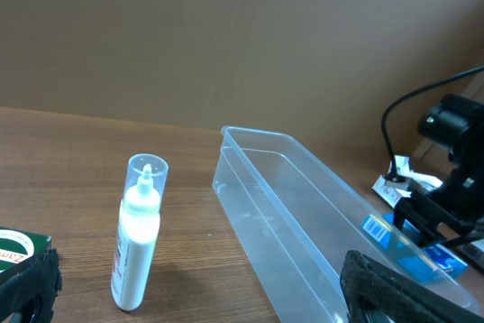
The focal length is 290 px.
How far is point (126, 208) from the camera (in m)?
0.214
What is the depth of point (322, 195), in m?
0.412
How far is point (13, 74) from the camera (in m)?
0.503
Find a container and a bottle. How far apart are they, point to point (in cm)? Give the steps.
Container: at (285, 229), depth: about 28.8 cm
Bottle: at (139, 220), depth: about 21.5 cm
Offset across the image: about 13.0 cm
Depth offset = 28.8 - 21.5 = 7.3 cm
Distance = sqrt(offset across the image^2 + depth offset^2) = sqrt(13.0^2 + 7.3^2) = 14.9 cm
